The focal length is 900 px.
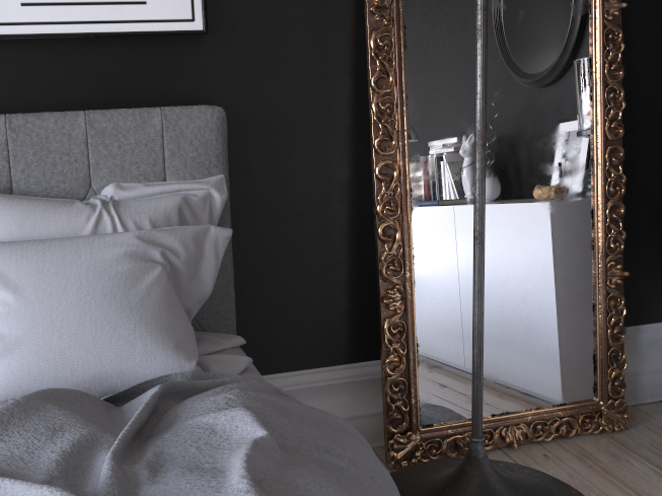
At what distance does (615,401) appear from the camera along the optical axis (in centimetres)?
347

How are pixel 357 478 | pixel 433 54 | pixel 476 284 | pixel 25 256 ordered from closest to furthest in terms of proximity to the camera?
pixel 357 478
pixel 25 256
pixel 476 284
pixel 433 54

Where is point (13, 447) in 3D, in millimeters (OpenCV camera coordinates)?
(-624, 393, 1752)

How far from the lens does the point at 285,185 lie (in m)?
3.11

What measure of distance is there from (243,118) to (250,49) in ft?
0.75

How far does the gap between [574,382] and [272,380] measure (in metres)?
1.14

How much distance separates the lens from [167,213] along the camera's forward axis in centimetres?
269

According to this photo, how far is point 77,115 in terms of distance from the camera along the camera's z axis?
2.71 metres

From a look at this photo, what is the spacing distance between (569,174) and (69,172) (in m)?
1.77

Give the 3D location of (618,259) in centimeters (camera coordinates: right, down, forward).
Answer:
(108, 4, 341)

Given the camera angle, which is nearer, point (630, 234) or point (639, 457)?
point (639, 457)

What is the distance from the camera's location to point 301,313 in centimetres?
322

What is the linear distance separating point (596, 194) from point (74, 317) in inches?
78.8

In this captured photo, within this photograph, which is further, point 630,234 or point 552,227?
point 630,234

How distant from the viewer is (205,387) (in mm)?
2236

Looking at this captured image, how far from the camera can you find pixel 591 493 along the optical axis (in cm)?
299

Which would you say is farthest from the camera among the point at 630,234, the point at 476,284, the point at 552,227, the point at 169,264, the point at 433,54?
the point at 630,234

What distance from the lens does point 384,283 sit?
312cm

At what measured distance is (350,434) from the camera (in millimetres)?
2164

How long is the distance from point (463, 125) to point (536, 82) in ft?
1.05

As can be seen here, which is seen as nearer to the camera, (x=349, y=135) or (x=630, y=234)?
(x=349, y=135)

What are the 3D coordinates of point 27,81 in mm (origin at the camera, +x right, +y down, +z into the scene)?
(-943, -517, 2779)

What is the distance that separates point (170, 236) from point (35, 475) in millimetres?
913
